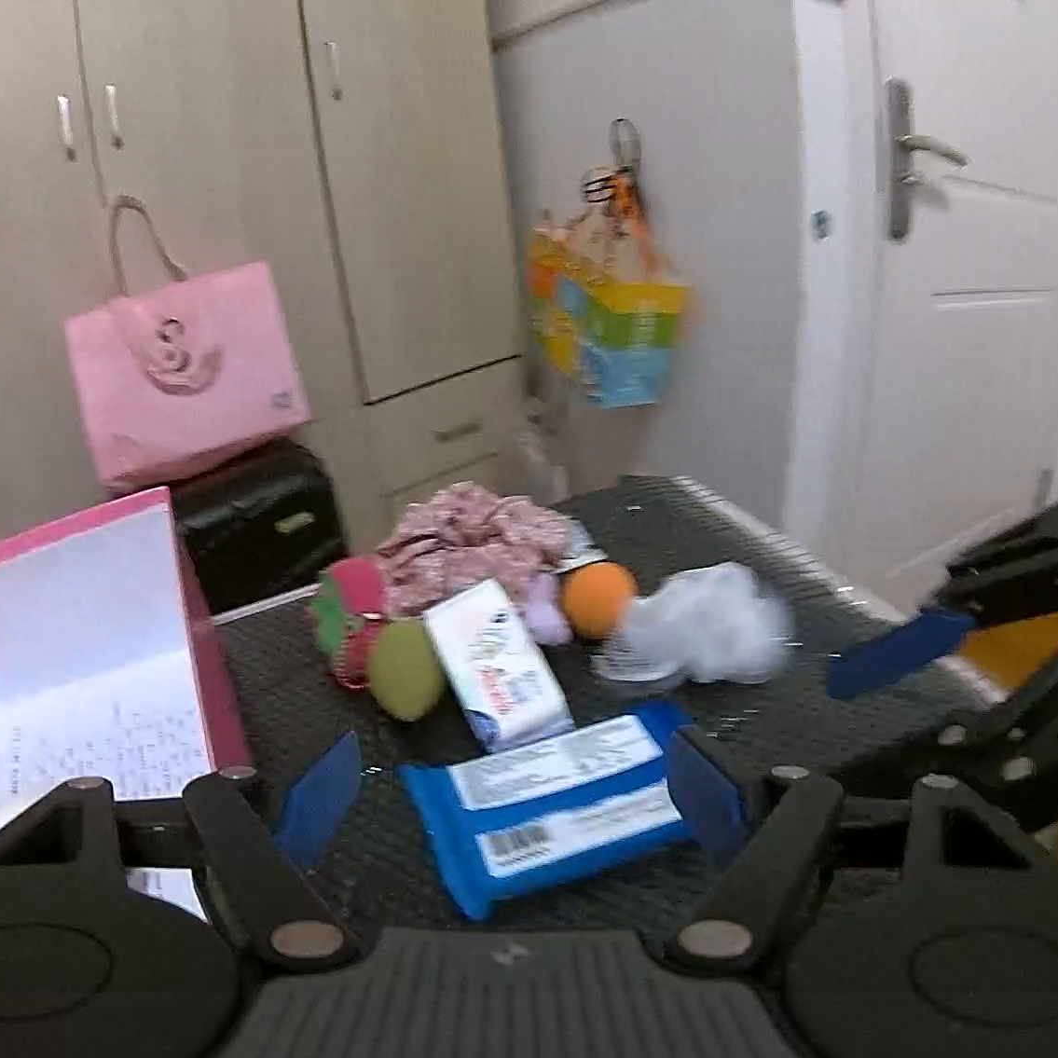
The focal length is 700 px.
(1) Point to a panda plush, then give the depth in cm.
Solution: There isn't a panda plush in this view.
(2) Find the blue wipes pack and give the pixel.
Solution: 555,812
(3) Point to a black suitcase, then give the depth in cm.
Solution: 261,532, 92 centimeters
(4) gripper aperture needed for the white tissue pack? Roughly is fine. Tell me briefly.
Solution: 5 centimeters
